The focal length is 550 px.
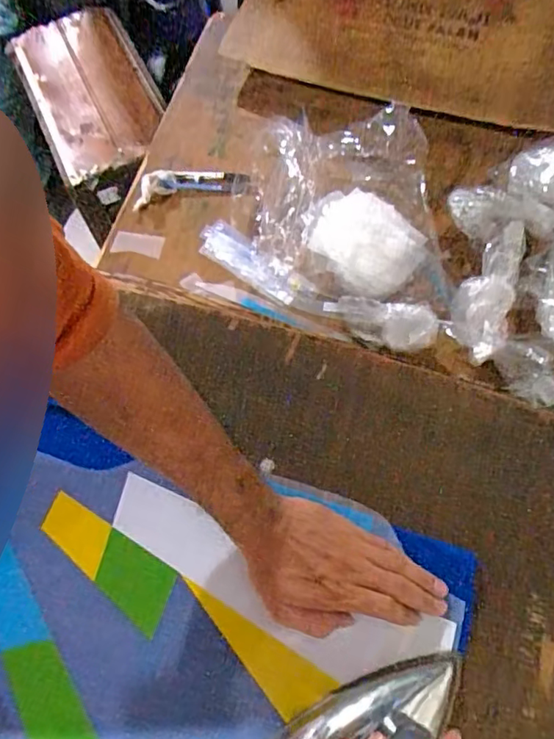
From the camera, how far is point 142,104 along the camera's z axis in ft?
3.542

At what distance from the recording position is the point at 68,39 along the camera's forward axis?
3.851ft

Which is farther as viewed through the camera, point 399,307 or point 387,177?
point 387,177

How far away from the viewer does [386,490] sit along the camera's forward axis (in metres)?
0.512

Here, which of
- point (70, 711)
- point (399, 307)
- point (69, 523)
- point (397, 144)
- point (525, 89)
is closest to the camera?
point (70, 711)

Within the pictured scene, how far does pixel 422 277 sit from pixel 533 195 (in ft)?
0.524

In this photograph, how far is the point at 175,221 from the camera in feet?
2.251

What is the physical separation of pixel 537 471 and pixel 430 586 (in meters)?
0.153

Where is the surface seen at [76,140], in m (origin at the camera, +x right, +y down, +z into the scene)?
(-0.387, -0.443, 1.057)

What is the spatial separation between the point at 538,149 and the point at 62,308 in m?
0.560

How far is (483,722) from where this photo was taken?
438mm

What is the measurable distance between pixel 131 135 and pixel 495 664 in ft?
3.336

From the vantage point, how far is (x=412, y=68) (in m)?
0.710

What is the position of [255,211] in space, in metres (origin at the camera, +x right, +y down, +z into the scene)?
(-0.027, -0.194, 0.668)

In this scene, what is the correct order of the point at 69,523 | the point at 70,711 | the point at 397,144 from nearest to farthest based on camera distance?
the point at 70,711 < the point at 69,523 < the point at 397,144

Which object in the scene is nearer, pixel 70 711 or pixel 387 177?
pixel 70 711

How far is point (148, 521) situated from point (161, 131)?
519 millimetres

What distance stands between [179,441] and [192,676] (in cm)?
21.2

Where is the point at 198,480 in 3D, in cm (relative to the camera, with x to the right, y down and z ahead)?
(-6.0, 8.6, 42.2)

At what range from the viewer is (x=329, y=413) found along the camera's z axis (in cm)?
54.6

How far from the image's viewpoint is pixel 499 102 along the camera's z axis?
72.4cm

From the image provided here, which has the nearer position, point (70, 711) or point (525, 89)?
point (70, 711)

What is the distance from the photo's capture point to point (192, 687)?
1.493 ft
